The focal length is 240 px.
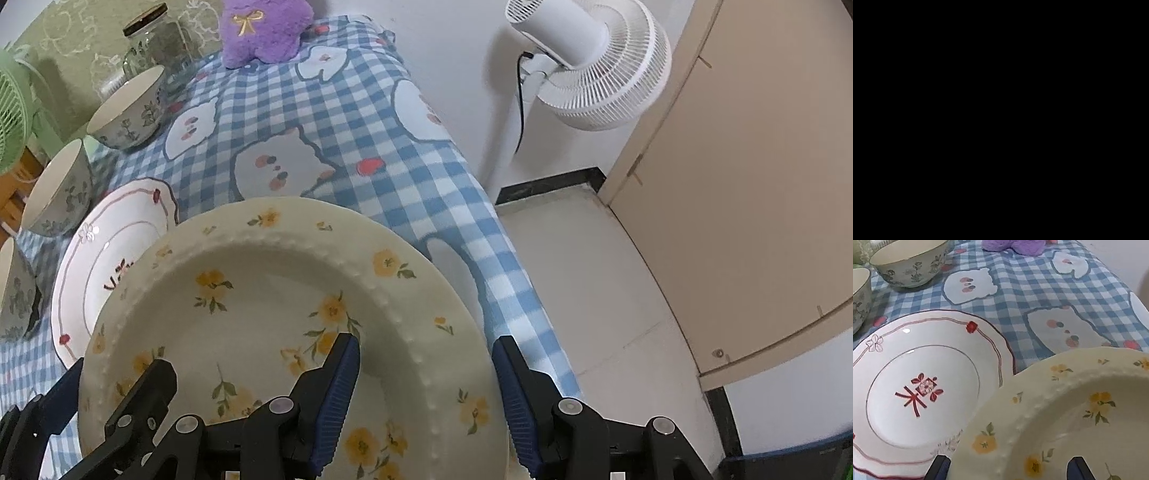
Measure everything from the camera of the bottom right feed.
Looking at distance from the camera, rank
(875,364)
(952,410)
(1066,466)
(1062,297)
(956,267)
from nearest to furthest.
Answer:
(1066,466)
(952,410)
(875,364)
(1062,297)
(956,267)

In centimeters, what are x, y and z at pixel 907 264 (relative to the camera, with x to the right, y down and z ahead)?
(-12.4, -13.1, 28.1)

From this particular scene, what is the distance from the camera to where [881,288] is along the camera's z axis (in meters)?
0.368

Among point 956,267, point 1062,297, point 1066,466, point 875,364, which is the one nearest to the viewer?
point 1066,466

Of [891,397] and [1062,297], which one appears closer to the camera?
[891,397]

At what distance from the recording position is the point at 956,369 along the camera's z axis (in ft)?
0.743

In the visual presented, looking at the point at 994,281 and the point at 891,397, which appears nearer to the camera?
the point at 891,397

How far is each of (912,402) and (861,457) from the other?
73mm

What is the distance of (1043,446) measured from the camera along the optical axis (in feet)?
0.405

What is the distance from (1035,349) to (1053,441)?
13.5 cm

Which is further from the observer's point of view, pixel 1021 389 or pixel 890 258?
pixel 890 258

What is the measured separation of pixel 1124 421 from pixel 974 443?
0.097 meters

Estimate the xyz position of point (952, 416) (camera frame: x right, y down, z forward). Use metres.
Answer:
(-0.042, 0.047, 0.194)

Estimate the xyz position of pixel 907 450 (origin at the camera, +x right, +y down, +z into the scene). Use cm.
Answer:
(-7.6, 7.0, 16.8)

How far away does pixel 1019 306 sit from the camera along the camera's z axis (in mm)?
300

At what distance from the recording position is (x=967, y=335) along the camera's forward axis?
0.233 m

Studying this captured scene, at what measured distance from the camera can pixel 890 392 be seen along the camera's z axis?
0.213m

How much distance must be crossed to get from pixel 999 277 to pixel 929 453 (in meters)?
0.273

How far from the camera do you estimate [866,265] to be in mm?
451

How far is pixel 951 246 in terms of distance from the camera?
1.446 ft

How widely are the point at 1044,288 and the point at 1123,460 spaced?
0.267 metres

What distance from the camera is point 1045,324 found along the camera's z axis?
27.6cm

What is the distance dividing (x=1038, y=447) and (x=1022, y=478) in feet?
0.067
